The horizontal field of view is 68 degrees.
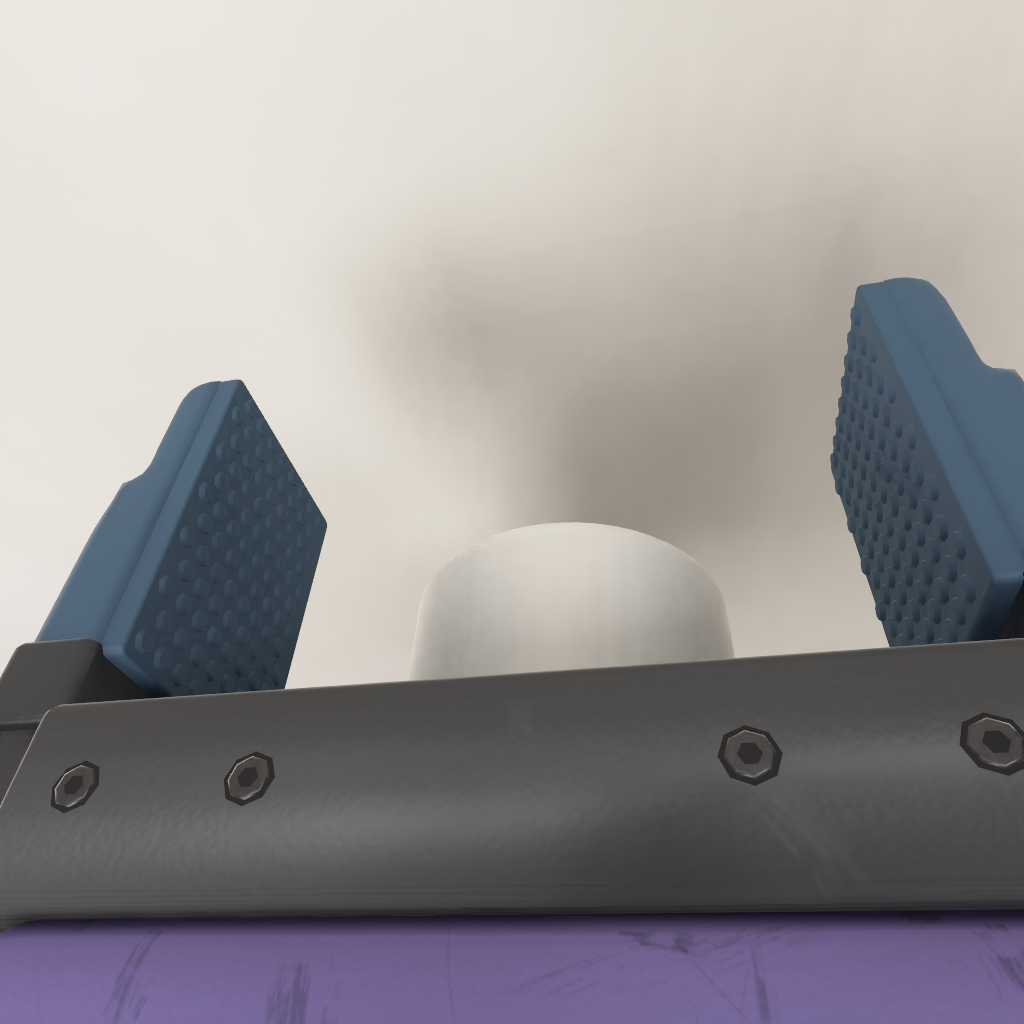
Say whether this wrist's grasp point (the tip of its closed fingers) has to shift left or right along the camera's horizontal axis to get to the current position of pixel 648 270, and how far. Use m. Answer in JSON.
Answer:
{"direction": "right", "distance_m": 0.025}

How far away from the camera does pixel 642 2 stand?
133mm

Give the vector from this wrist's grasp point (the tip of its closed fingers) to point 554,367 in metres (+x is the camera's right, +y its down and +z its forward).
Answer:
(0.005, -0.021, 0.062)

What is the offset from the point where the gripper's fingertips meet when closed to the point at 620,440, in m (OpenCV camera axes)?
(0.024, -0.005, 0.080)

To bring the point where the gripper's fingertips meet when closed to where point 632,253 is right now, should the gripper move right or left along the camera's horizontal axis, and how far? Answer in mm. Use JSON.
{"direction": "right", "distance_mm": 21}

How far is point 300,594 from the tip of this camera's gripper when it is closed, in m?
0.053

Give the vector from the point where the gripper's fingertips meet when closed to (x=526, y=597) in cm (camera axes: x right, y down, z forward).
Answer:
(-0.3, 3.1, 1.0)

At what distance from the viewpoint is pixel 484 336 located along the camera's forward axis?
0.610ft

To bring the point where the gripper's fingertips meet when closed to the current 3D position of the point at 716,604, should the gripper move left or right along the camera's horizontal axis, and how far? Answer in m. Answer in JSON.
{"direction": "right", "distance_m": 0.036}

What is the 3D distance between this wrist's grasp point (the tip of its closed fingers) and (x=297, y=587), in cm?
5.3

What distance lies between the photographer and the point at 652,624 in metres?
0.137

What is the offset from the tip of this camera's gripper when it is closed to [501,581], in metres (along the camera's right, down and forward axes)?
(-0.008, 0.028, 0.015)

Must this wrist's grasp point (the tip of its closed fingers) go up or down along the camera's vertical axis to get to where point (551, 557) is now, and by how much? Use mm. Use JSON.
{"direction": "down", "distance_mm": 24}

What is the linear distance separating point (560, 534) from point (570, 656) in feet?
0.089

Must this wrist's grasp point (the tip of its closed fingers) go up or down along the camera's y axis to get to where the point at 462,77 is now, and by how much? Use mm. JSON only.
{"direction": "up", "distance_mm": 66}

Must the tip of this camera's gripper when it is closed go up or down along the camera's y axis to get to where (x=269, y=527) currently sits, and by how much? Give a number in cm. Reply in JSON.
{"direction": "down", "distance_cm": 1.8}

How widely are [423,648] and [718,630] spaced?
58 mm

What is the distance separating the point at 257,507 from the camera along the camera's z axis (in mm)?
125

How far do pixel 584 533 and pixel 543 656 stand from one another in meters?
0.028

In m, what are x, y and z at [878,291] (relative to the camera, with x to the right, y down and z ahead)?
(0.051, -0.031, 0.105)
